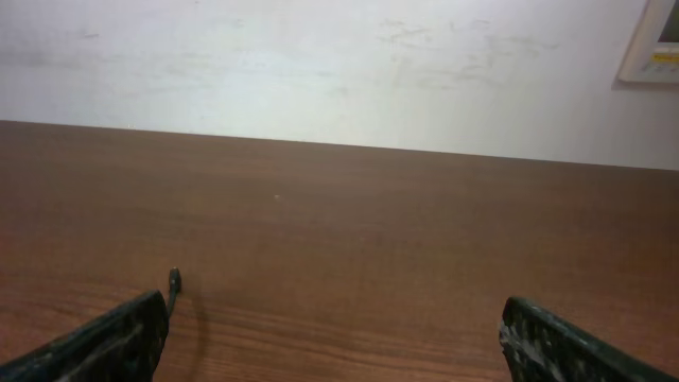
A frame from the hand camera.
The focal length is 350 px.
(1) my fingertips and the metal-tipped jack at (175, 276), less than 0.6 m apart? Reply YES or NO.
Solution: YES.
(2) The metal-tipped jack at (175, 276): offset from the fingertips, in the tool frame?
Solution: Left by 0.159 m; down by 0.146 m; forward by 0.197 m.
